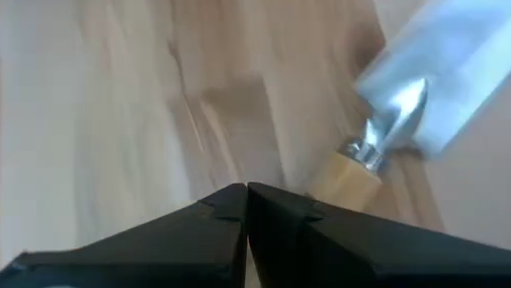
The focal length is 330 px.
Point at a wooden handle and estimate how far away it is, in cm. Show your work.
Pixel: (346, 185)
Edge pixels: (320, 172), (370, 197)
Size in pixels = sqrt((370 - 320)**2 + (197 - 172)**2) = 56 px
Actual size ~ 1.7 cm
Depth = focal length * actual size / size in pixels = 330 * 1.7 / 56 = 10.0 cm
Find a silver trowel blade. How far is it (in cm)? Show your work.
Pixel: (460, 48)
Edge pixels: (424, 8), (504, 80)
Size in pixels = sqrt((504 - 424)**2 + (80 - 8)**2) = 108 px
Actual size ~ 3.3 cm
Depth = focal length * actual size / size in pixels = 330 * 3.3 / 108 = 10.1 cm
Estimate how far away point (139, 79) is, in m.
0.141
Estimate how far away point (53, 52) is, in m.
0.159
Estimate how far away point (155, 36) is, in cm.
14.3
